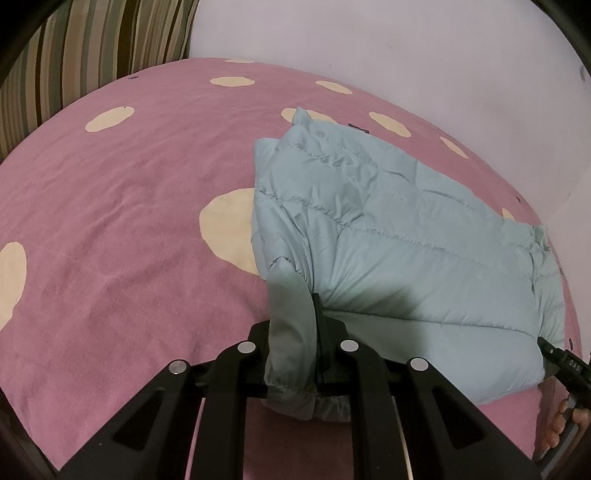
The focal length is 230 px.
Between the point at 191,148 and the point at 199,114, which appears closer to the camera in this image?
the point at 191,148

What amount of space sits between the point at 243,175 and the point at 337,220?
0.353 feet

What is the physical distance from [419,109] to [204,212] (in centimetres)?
79.1

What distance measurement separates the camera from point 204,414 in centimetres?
4.5

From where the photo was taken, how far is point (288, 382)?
69 mm

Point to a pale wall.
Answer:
(406, 47)

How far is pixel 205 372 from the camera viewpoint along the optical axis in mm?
70

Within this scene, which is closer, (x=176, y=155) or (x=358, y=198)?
(x=358, y=198)

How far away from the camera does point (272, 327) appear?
3.34 inches

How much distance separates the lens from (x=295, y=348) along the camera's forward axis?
7.6 cm

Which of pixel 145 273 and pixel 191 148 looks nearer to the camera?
pixel 145 273

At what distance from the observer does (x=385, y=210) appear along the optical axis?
179mm

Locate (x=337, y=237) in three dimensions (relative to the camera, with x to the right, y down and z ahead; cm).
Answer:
(2.5, -0.6, 14.8)

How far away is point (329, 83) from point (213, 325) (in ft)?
2.292

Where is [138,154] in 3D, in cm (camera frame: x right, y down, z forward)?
(-18.2, -10.6, 19.4)

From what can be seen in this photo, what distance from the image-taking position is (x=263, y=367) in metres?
0.072

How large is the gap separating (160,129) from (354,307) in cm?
31.0

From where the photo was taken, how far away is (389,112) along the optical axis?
20.05 inches
